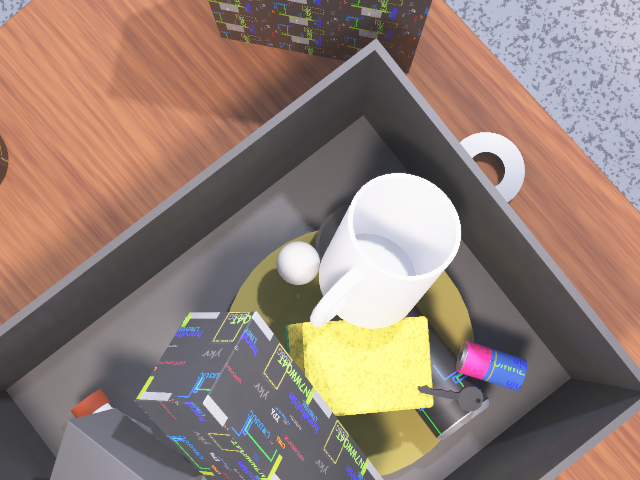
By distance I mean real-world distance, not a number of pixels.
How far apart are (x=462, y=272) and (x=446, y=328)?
53 mm

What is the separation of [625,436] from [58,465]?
0.474 m

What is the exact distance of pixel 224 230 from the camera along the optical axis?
3.019ft

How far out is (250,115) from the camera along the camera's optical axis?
36.68 inches

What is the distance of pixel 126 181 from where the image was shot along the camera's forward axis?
0.927 m

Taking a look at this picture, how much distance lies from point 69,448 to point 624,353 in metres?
0.380

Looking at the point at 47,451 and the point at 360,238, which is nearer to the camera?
the point at 360,238

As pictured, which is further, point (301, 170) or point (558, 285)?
point (301, 170)

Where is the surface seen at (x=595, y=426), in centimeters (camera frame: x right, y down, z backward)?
(18.4, 12.4, -70.8)

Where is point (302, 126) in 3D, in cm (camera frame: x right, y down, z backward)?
(-1.3, -8.3, -77.7)

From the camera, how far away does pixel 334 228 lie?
88.1 cm

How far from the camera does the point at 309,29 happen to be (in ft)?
2.813

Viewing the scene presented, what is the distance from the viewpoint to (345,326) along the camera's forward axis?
0.787 metres

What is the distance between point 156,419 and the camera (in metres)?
0.691

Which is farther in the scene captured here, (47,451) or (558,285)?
(47,451)

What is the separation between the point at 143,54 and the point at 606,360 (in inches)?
18.77

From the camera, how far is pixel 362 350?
2.595 ft
